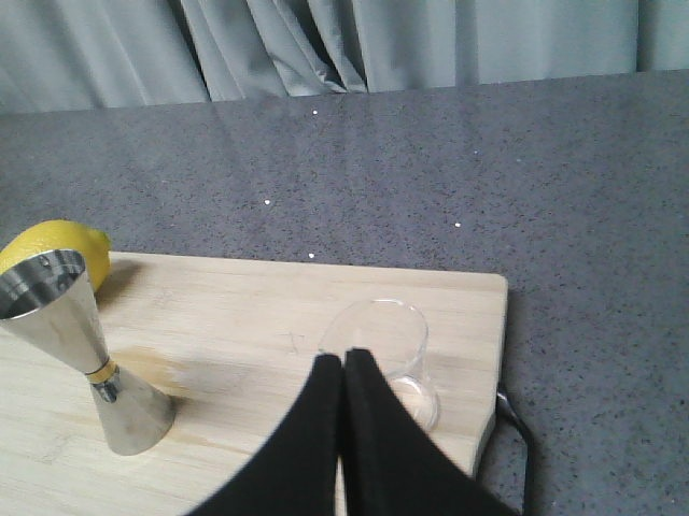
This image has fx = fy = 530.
The point at (526, 307) sits 13.7 inches from the camera.
The point at (658, 63) and the point at (526, 307) sit about 15.0 inches from each other.
The point at (437, 192) and the point at (198, 364) are 9.8 inches apart.
For the point at (658, 63) versus the point at (437, 192), the deeper object is the point at (658, 63).
The point at (615, 154) lies at roughly 18.0 inches from the camera.
The camera is separated from the point at (157, 119) by 29.4 inches.
